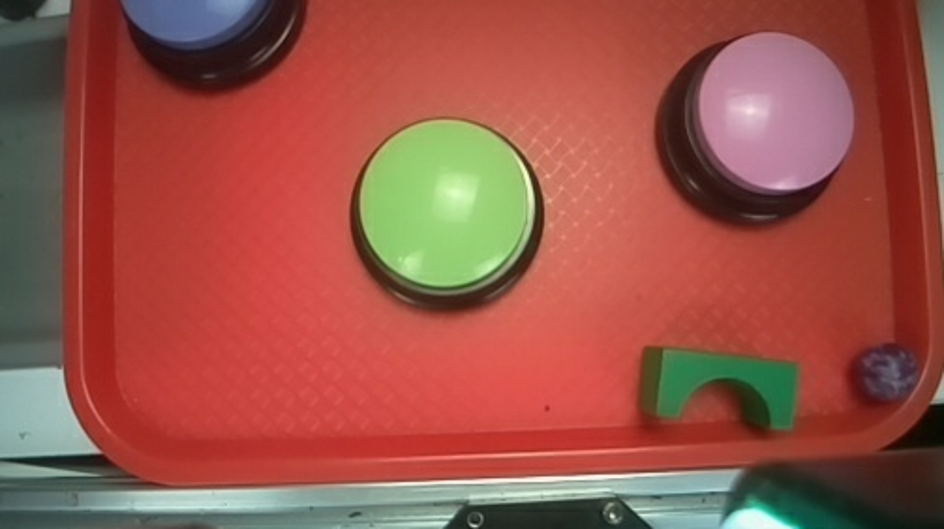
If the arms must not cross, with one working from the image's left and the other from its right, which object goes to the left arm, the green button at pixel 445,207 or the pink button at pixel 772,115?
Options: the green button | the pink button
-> the green button
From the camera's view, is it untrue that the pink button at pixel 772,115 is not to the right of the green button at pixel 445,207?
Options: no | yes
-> yes
